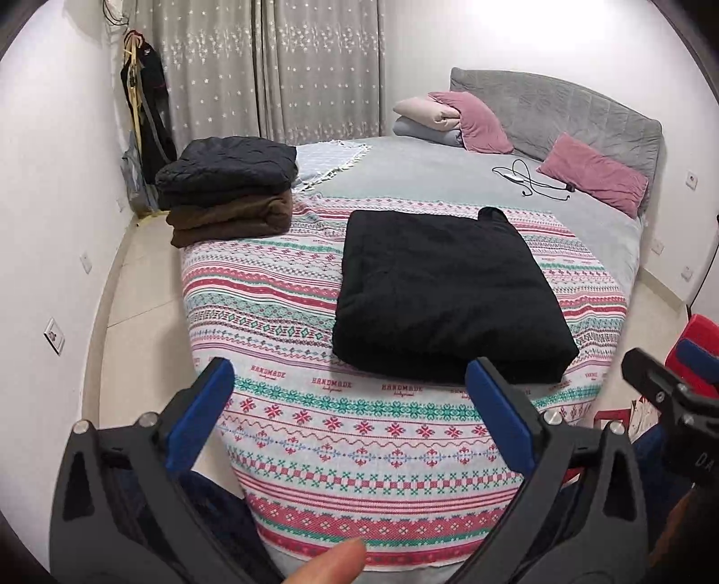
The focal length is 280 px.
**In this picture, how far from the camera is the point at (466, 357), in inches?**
9.1 in

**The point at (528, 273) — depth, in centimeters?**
31.4 cm

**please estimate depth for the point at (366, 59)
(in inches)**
81.6 in

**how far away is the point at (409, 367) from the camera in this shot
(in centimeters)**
25.1 cm

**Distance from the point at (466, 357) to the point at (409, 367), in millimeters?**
55 mm

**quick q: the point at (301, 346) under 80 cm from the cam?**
Yes

